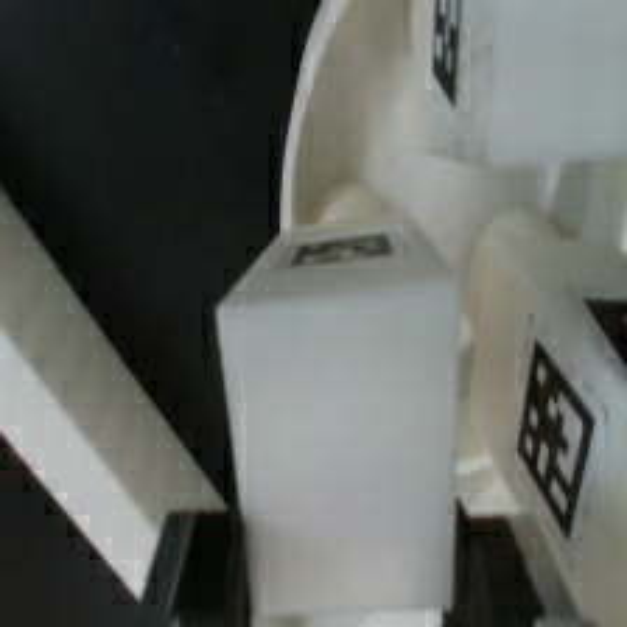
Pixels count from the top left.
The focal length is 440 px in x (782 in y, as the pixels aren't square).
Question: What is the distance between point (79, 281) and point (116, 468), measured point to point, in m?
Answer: 0.042 meters

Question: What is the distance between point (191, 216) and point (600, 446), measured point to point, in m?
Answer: 0.129 meters

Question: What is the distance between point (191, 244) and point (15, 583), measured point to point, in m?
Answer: 0.133 meters

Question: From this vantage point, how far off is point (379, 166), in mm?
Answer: 148 millimeters

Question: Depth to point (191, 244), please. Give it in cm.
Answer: 16.3 centimeters

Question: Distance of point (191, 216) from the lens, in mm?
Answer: 160 millimeters

